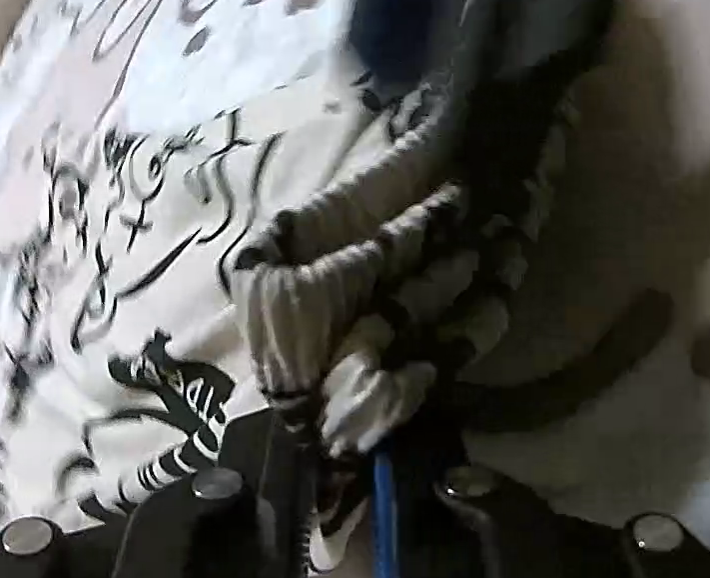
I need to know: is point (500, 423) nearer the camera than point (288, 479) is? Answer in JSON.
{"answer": false}
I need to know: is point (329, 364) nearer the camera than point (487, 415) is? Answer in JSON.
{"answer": true}
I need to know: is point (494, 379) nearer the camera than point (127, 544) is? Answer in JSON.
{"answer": false}
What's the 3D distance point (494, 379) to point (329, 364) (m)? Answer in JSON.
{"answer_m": 0.058}
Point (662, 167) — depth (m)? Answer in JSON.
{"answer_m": 0.129}
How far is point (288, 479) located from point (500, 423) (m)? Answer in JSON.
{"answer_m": 0.065}
